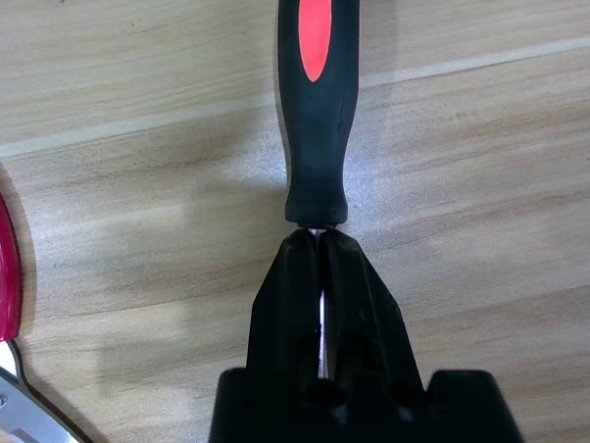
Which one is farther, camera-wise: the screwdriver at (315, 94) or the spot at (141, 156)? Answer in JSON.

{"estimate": "spot at (141, 156)"}

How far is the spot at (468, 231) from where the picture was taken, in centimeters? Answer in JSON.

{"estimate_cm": 12.4}

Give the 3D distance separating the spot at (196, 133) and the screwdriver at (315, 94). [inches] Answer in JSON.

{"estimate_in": 1.7}

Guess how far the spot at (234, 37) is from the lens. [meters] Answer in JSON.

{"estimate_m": 0.127}

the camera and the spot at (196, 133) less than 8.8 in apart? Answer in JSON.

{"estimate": true}

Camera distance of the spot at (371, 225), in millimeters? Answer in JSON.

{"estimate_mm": 125}

